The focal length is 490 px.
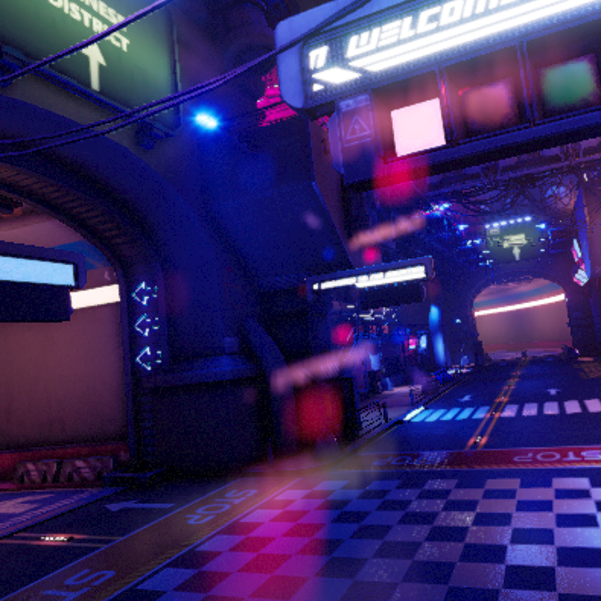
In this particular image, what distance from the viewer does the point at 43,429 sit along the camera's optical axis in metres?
25.2

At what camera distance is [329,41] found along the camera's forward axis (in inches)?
167

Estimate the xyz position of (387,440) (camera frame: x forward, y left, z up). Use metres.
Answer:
(22.01, -4.08, -6.36)

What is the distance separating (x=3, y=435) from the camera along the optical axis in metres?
25.8

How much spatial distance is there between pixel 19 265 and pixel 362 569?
31.6ft

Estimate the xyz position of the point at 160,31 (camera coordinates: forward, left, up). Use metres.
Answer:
(18.80, 5.10, 10.12)

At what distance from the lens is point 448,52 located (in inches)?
148

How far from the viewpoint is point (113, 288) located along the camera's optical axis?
2445 cm

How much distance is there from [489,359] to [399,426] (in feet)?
152

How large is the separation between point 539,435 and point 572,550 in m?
10.5

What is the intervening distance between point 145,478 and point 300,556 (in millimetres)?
10686

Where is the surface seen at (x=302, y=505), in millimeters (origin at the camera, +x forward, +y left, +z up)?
(14449, -146, -5975)

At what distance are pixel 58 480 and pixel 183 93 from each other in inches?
903

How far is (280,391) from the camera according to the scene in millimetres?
20931

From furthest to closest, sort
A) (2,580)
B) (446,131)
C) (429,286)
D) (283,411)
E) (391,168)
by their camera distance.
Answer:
(429,286)
(283,411)
(2,580)
(391,168)
(446,131)

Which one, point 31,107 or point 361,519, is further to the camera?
point 31,107

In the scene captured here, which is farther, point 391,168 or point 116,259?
point 116,259

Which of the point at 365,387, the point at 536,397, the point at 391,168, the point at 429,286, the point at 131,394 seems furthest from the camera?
the point at 429,286

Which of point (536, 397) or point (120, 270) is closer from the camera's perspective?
point (120, 270)

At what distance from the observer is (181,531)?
13.9 meters

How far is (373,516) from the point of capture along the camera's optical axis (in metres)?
12.6

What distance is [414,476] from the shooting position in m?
15.6

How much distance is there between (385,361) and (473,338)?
2514 cm
